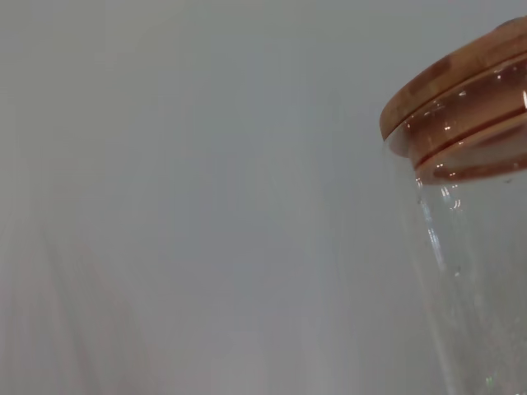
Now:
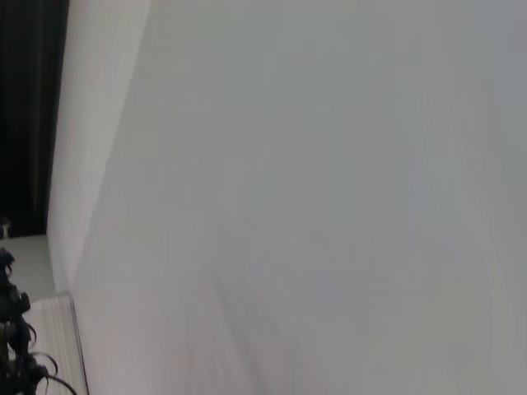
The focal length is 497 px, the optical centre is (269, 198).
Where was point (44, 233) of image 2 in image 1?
out of view
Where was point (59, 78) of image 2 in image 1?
out of view
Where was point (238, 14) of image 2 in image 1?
out of view
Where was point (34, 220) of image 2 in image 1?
out of view
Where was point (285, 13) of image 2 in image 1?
out of view
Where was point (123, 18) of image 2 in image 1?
out of view
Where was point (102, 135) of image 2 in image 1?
out of view
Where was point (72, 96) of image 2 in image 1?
out of view
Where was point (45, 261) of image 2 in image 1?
out of view
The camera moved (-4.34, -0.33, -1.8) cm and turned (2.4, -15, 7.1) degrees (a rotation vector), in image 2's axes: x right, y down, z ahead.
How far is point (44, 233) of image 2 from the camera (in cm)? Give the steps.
Same point in image 1: out of view, so can't triangulate
Depth ≈ 183.7 cm
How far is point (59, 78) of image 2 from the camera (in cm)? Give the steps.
Same point in image 1: out of view, so can't triangulate
Depth ≈ 118.7 cm
